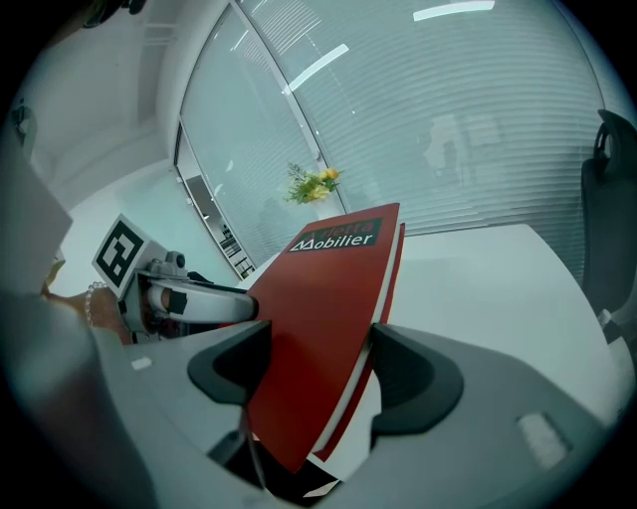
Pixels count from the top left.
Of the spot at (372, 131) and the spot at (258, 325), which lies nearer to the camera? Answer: the spot at (258, 325)
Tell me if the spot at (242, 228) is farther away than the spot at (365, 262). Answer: yes
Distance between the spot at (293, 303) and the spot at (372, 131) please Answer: 51.8 centimeters
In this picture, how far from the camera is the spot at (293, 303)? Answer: 10.9 centimeters
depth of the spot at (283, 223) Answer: 82.3 centimeters
